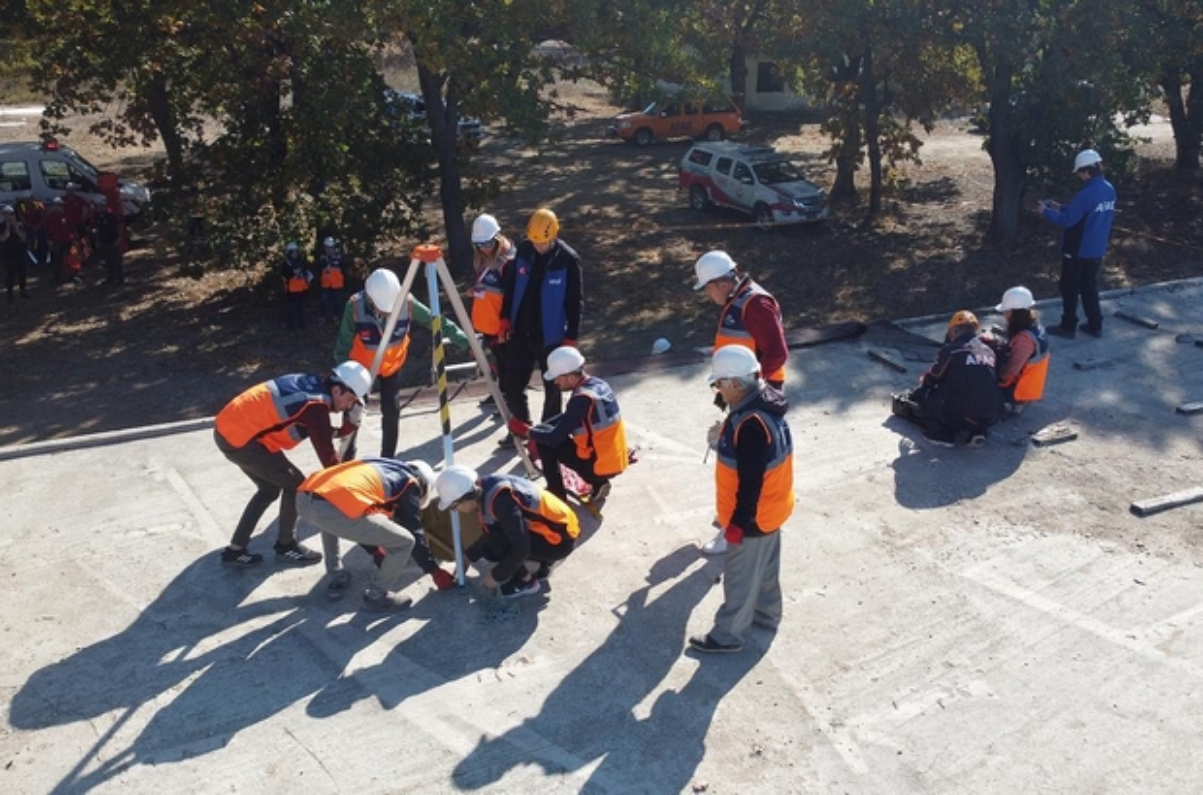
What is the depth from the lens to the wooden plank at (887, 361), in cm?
1107.4
